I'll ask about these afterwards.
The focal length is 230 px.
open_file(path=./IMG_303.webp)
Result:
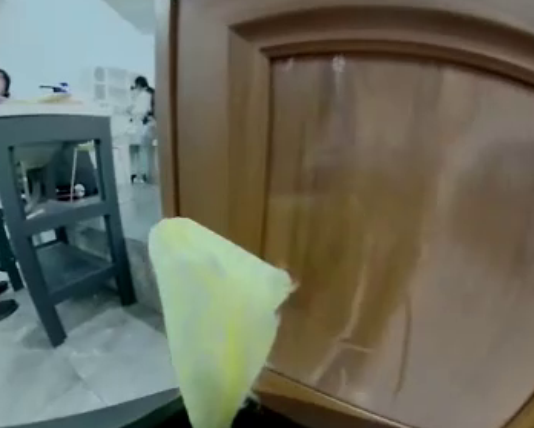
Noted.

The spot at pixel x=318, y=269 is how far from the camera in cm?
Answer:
11.3 cm.
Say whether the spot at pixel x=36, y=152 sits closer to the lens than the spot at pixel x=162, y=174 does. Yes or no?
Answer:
No.
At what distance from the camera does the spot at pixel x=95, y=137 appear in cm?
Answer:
64.0 cm.
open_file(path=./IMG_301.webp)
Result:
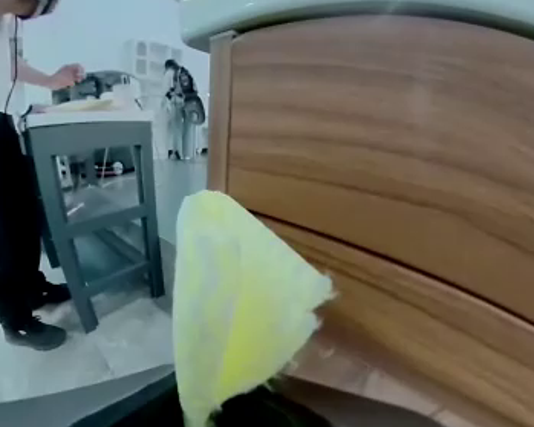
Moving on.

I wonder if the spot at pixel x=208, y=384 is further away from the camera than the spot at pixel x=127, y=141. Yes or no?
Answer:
No.
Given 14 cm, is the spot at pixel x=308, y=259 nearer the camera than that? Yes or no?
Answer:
Yes.
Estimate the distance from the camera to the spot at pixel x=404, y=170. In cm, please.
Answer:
6.6 cm.
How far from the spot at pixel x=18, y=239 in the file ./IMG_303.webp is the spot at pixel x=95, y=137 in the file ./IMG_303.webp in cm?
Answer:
40.6 cm.
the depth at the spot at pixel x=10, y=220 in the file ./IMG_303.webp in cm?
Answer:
40.4 cm.
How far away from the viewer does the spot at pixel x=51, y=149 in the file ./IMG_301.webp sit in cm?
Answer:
45.6 cm.
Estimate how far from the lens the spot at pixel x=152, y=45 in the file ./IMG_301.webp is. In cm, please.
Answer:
310.2 cm.
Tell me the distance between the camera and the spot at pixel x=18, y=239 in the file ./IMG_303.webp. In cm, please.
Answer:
42.7 cm.
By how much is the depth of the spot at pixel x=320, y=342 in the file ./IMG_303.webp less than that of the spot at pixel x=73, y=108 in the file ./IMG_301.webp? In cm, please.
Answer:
37.1 cm.
